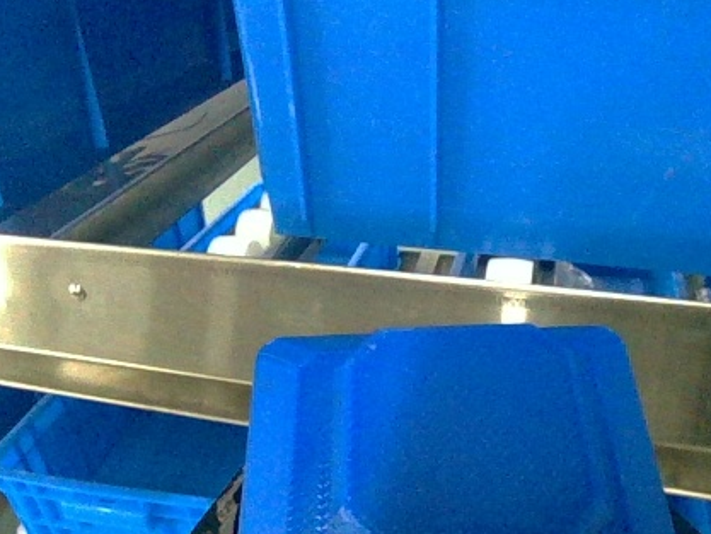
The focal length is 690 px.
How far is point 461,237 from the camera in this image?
13.30 inches

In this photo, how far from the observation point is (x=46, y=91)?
435mm

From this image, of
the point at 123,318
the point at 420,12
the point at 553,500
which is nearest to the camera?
the point at 553,500

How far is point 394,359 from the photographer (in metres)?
0.076

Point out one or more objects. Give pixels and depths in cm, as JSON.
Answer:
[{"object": "deep blue bin", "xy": [74, 480], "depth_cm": 72.6}, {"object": "silver brushed-steel rail", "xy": [329, 309], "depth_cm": 31.4}]

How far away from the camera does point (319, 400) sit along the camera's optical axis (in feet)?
0.242

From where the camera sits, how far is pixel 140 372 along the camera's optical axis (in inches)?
13.98

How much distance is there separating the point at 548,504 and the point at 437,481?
0.011 metres

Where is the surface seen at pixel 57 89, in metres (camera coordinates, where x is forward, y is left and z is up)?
(0.443, 0.184, 0.109)

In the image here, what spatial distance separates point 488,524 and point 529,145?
0.263 m

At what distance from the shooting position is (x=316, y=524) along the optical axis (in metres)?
0.066

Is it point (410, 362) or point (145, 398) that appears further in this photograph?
point (145, 398)

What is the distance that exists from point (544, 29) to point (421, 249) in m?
0.118

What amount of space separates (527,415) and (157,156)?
0.430 metres

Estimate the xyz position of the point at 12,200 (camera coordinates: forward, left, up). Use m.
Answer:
(0.417, 0.202, 0.039)

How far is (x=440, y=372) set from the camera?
0.075 metres

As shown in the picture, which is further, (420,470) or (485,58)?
(485,58)

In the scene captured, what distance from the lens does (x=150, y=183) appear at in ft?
1.434
